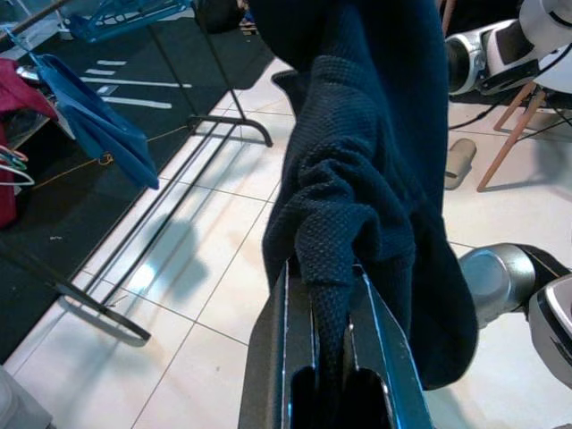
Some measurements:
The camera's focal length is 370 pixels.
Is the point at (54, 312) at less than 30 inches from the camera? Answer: nope
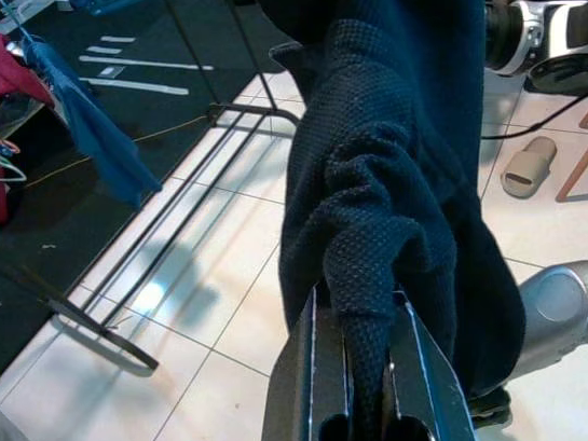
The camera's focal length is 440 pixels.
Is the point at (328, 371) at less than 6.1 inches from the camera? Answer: yep
